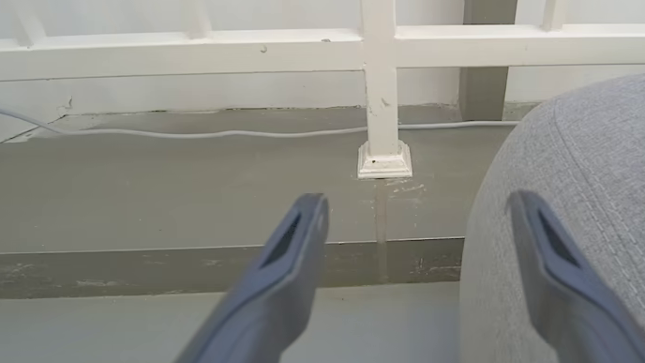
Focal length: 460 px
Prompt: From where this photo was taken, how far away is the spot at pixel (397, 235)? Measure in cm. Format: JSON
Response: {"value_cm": 51.7}

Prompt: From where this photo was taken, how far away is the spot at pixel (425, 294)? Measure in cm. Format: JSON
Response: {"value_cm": 53.2}

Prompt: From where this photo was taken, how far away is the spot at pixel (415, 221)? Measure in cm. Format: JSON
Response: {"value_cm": 53.1}

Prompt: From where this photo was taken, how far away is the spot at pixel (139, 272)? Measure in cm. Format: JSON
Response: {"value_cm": 57.1}

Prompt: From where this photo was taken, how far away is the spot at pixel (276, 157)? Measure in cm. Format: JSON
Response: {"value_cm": 67.4}

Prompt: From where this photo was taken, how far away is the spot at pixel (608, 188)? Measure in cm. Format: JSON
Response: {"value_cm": 17.9}

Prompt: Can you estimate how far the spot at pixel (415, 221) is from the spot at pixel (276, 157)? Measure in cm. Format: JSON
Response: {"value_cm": 23.9}

